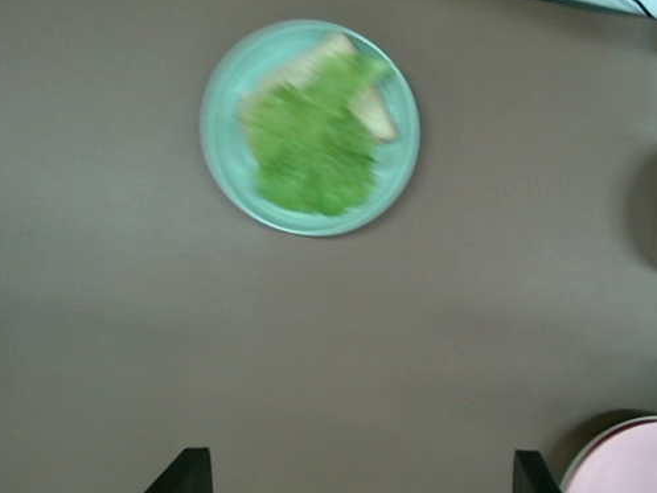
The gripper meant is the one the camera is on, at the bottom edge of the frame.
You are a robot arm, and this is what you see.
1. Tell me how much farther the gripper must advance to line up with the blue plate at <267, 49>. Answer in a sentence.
Depth-wise, along the approach, the blue plate at <267, 49> lies in front of the fingers by 33.7 cm.
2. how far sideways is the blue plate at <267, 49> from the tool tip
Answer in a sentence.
Seen from the wrist camera, the blue plate at <267, 49> is offset from the fingertips by 10.9 cm to the left.
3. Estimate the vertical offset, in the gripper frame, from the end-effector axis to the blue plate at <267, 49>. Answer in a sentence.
On the wrist cam picture, the blue plate at <267, 49> is away from where the fingers aim, vertically, by 25.7 cm up.
